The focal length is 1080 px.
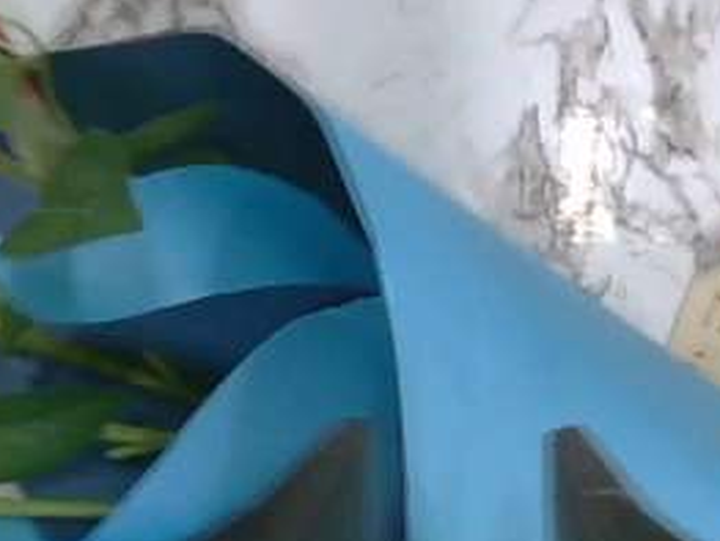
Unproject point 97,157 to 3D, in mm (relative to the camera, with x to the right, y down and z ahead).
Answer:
(-68, -29, 294)

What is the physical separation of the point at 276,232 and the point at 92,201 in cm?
5.2

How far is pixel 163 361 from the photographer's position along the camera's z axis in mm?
317

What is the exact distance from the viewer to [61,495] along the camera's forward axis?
0.306 metres

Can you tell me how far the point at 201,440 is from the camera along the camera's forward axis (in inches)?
10.07

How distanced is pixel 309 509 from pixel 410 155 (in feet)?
0.833

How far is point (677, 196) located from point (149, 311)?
18.2 centimetres

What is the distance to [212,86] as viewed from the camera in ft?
1.074

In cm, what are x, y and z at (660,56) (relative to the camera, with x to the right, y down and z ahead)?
(10.5, -7.5, 37.0)

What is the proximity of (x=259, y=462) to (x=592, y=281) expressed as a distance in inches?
5.72

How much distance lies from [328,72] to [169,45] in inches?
2.10

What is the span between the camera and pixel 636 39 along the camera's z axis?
37.0 cm

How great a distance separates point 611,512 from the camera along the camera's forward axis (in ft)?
0.343

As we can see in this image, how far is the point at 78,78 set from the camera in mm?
332

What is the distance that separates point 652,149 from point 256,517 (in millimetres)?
286

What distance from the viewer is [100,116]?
1.102 feet

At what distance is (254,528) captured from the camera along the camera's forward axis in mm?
104

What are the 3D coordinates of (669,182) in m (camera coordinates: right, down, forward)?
(0.106, -0.030, 0.362)
